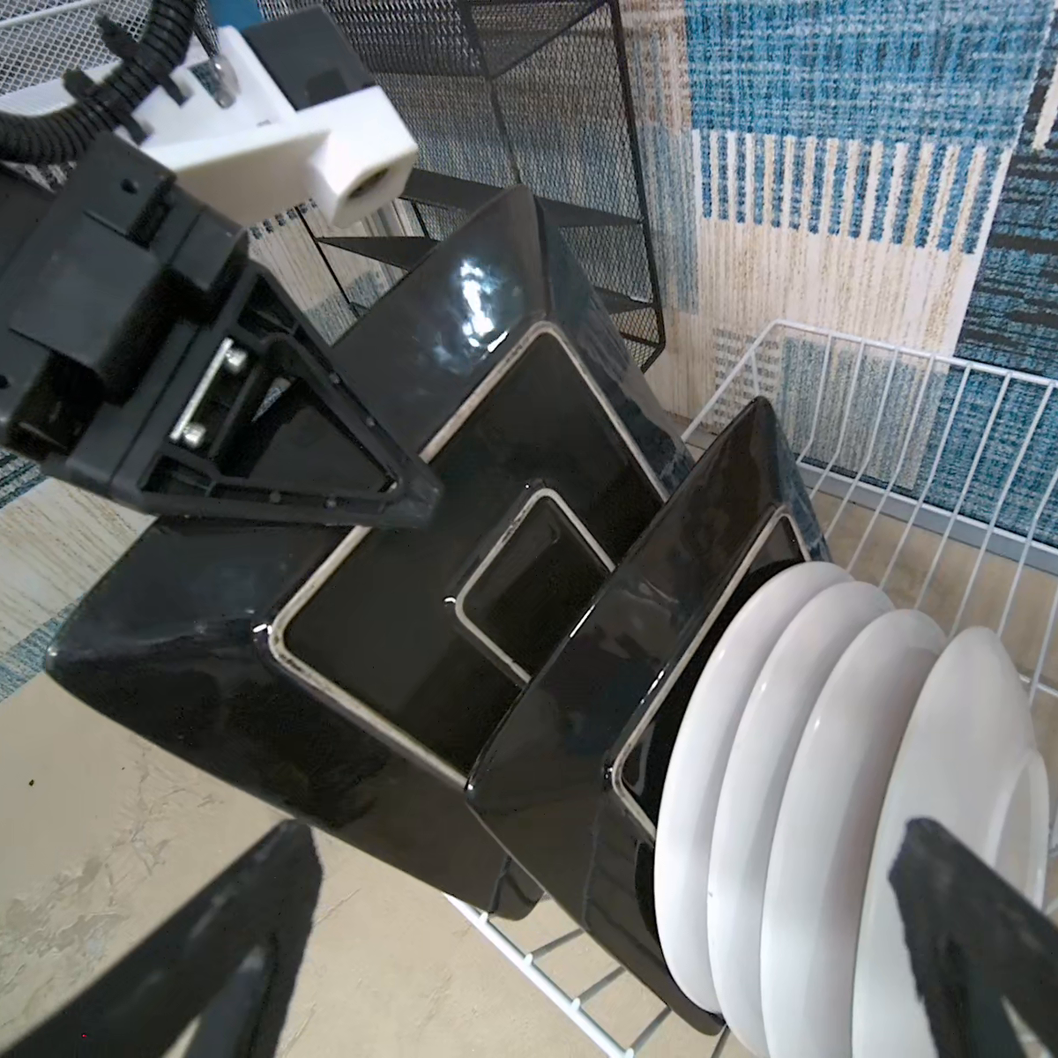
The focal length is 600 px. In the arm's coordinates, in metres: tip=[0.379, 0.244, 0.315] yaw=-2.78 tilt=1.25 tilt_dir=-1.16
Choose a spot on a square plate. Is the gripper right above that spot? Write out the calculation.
Square plate: at (211, 659)
Where the gripper would land: below the picture
Offset right in the picture ≈ -0.124 m
Offset up in the picture ≈ 0.065 m
Picture right, in the arm's axes = (cos(yaw), sin(yaw)) = (cos(-2.78), sin(-2.78)) = (-0.935, -0.354)
Picture up, in the arm's axes = (-sin(yaw), cos(yaw)) = (0.354, -0.935)
Move = offset right · picture right + offset up · picture up = -0.124 · (-0.935, -0.354) + 0.065 · (0.354, -0.935) = (0.139, -0.017) m
Target = tip + move = (0.379, 0.244) + (0.139, -0.017) = (0.518, 0.227) m
Distance to move = √(0.139² + (-0.017)²) = 0.140 m
Lined up (within 0.02 m)? 0.140 ≥ 0.02, so no
